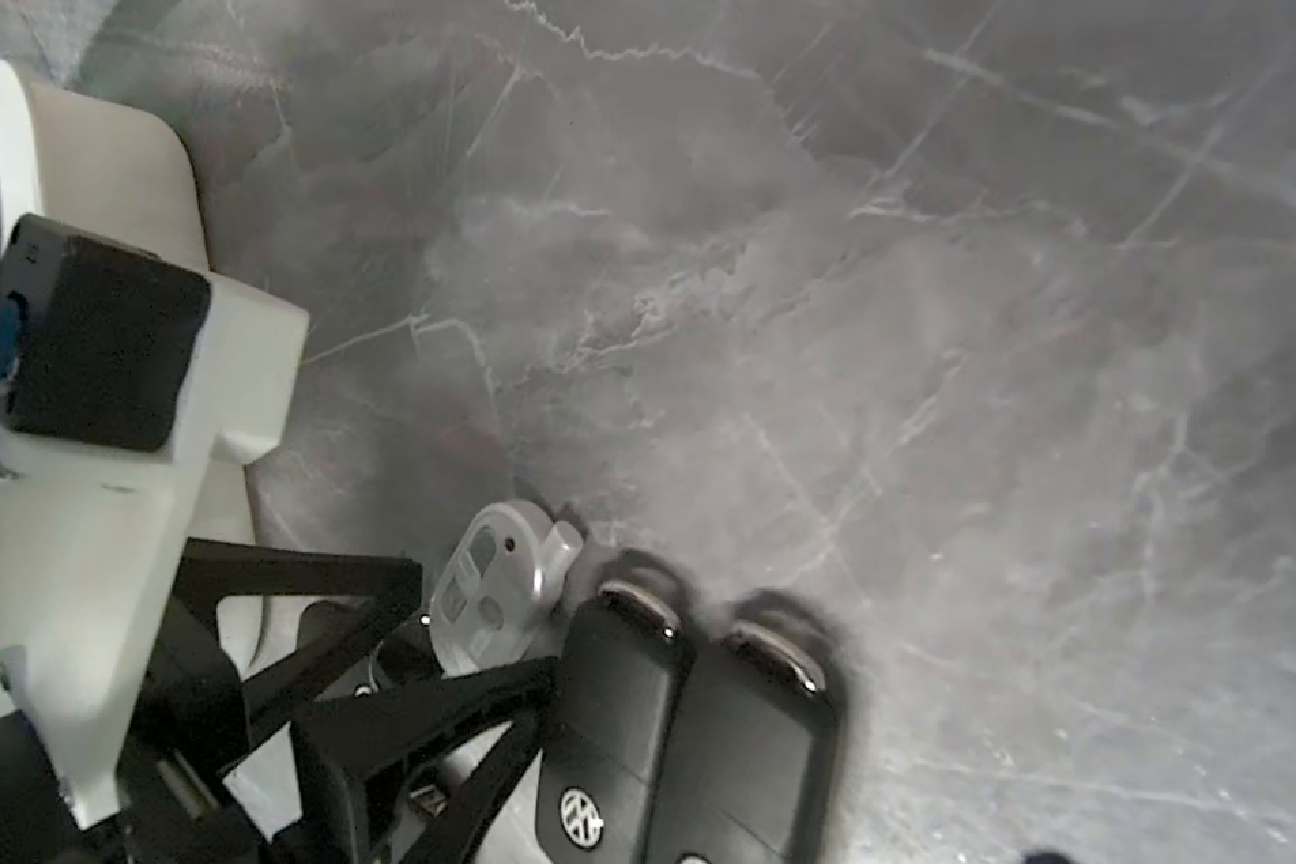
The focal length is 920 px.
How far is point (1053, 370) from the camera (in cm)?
15.4
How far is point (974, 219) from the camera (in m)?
0.162
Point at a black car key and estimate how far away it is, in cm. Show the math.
Position in the image: (750, 754)
Endpoints: (658, 792), (820, 823)
Apparent size = √((820 - 658)² + (823 - 792)²) = 165 px
Physical size ≈ 3.3 cm
Depth = focal length · physical size / apparent size = 920 · 3.3 / 165 = 18.4 cm
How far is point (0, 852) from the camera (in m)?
0.154
